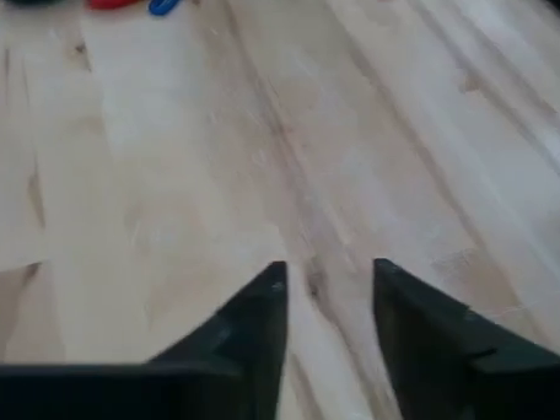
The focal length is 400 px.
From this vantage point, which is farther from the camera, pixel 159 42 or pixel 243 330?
pixel 159 42

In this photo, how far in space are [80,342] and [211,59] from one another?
0.770 ft

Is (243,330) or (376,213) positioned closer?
(243,330)

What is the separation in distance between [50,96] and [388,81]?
0.271m

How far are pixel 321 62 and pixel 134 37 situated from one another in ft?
0.521

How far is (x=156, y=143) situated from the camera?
28.2 cm

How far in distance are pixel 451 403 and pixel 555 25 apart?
0.555m

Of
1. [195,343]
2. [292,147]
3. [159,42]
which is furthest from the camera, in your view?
[159,42]

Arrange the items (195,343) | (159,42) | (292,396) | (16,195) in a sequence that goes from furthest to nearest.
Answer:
1. (159,42)
2. (16,195)
3. (292,396)
4. (195,343)

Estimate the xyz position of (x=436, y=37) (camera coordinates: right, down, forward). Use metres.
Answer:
(0.162, -0.178, 0.403)

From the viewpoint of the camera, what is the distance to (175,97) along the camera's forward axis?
12.07 inches

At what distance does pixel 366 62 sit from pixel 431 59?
7.1 centimetres

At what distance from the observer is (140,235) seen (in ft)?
0.807

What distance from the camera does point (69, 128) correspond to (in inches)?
10.95

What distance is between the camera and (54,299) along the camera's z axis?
0.220 metres

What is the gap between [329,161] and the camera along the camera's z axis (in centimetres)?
29.8

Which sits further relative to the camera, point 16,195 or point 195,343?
point 16,195

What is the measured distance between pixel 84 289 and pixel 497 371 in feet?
0.725

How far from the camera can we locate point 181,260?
0.791 ft

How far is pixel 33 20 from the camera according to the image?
326 mm

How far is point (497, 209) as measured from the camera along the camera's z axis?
29.8cm

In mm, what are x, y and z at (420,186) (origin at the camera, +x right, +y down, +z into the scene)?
(107, -18, 299)

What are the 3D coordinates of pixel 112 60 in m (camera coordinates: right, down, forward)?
(-0.131, -0.117, 0.316)
